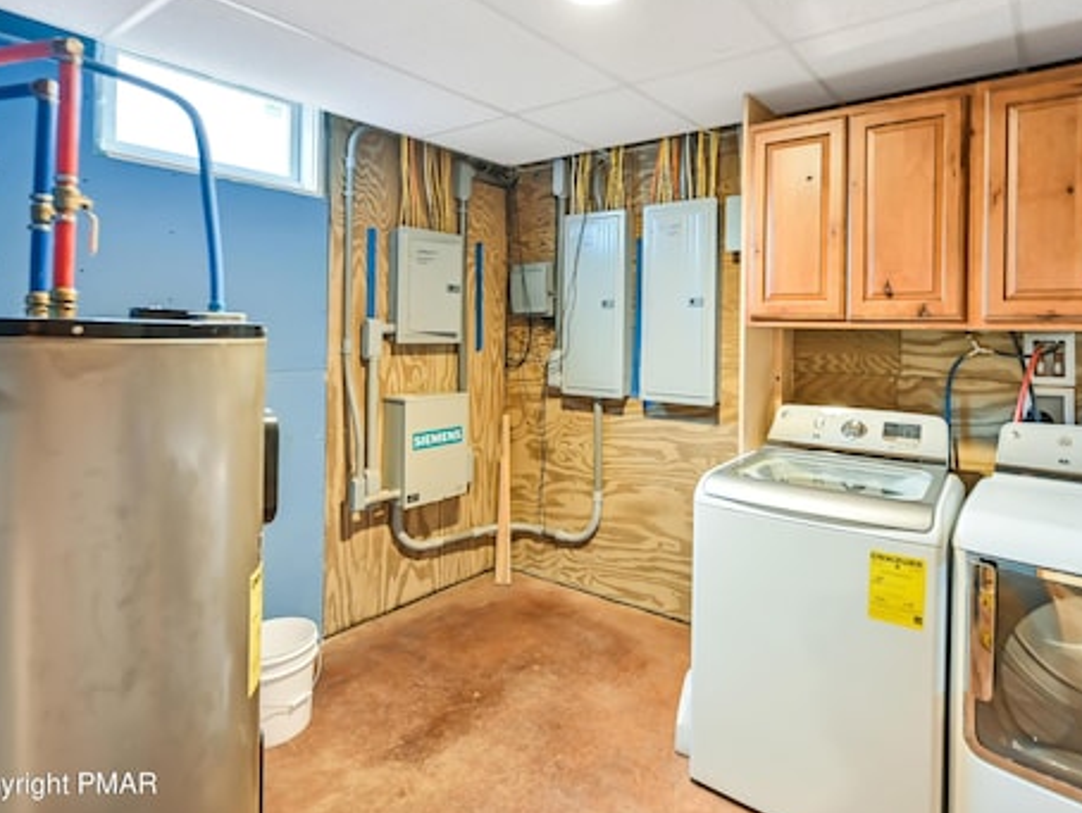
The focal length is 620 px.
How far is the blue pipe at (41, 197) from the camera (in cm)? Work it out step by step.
Edge pixels: (41, 78), (40, 317)
Actual span ≈ 39.4 cm
Span in pixels = √((41 − 40)² + (317 − 78)²) = 239 px
Depth = focal length × actual span / span in pixels = 620 × 39.4 / 239 = 102.2 cm
